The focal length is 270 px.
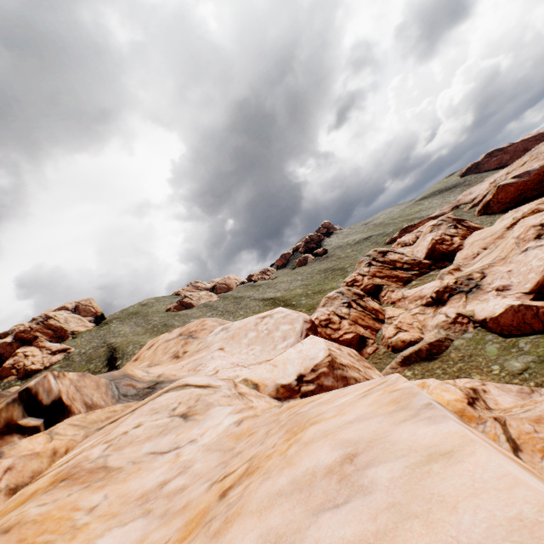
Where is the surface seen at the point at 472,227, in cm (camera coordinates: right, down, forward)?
(3940, -878, 5353)

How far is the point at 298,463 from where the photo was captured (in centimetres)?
261

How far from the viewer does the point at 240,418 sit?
576 cm

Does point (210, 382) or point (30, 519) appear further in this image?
point (210, 382)

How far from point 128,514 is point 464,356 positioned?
32.4 m

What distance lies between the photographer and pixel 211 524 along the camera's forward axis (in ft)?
8.71

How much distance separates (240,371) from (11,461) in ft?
31.2

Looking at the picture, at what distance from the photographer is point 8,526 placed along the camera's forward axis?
15.2 ft

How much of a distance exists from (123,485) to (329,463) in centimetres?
473

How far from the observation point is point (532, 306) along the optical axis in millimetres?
26625

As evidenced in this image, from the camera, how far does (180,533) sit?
292 cm

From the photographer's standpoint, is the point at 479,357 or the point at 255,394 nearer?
the point at 255,394

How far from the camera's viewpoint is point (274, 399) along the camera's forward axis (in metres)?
9.79

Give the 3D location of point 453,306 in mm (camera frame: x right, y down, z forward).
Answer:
(23164, 4394, 34719)

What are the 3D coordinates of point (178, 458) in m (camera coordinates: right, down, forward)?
(-1.79, 3.55, 5.17)

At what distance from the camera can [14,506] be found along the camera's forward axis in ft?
17.9

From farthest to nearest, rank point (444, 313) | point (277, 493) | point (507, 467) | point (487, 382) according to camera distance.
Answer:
1. point (444, 313)
2. point (487, 382)
3. point (277, 493)
4. point (507, 467)

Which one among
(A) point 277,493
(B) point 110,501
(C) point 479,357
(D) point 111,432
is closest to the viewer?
(A) point 277,493

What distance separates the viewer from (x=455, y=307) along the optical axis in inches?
1355

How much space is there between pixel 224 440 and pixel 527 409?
64.1ft

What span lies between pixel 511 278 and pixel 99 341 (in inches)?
3586

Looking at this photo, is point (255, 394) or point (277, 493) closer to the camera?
point (277, 493)

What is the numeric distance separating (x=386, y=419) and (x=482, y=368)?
30.4m
